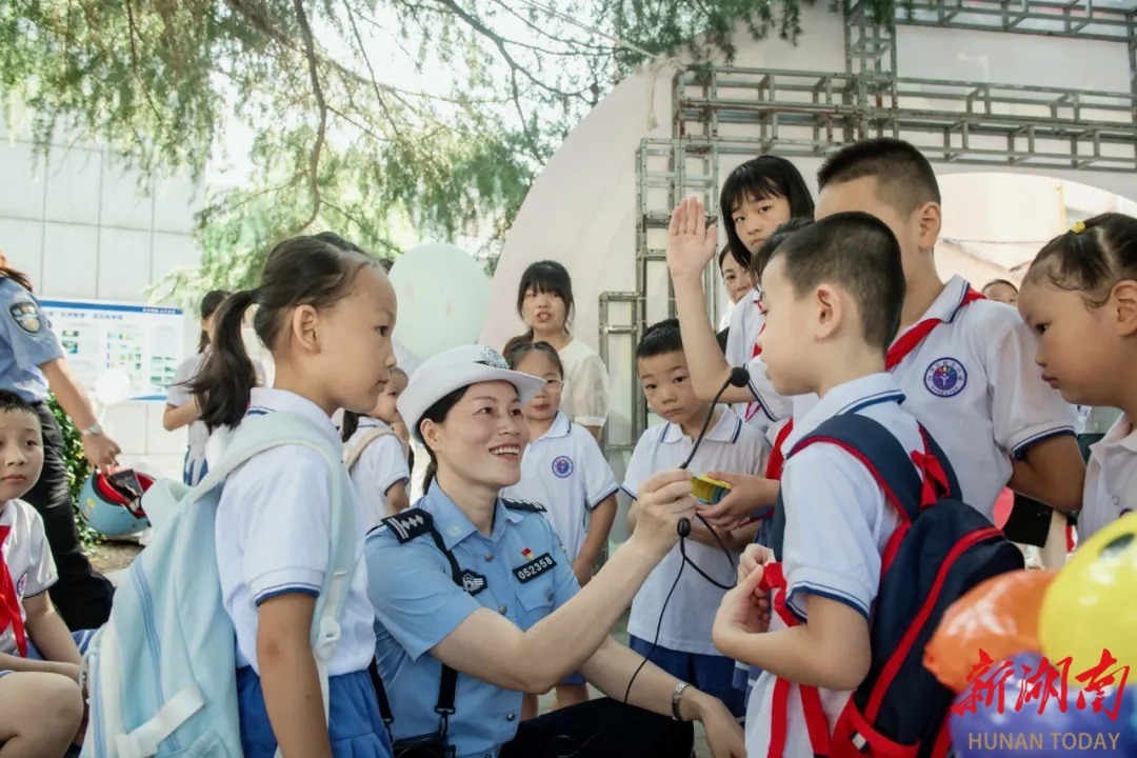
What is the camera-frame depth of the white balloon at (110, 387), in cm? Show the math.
Opposite edges: (93, 388), (131, 388)
Real span across the line of sight ≈ 28.0 cm
Span in the image = 131 - 93 = 38 px
Focal length ≈ 910 px
Depth = focal length × real span / span in the image = 910 × 28.0 / 38 = 670.5 cm
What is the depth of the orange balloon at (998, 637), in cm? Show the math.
Opposite edges: (926, 647), (1050, 584)
Real span across the line of sight ≈ 13.0 cm
Span in the image = √((1050 - 926)² + (647 - 584)²) = 139 px
Depth = focal length × real span / span in the image = 910 × 13.0 / 139 = 85.1 cm
